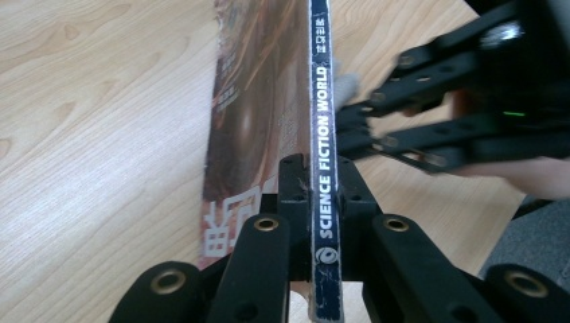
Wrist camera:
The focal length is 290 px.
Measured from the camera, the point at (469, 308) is 49 mm away.
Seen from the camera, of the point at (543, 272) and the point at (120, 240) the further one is the point at (543, 272).
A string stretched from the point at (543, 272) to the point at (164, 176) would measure 1428 mm.
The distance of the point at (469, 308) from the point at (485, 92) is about 118 mm.
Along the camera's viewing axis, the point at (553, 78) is 106 mm out.
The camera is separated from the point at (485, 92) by 133 mm.
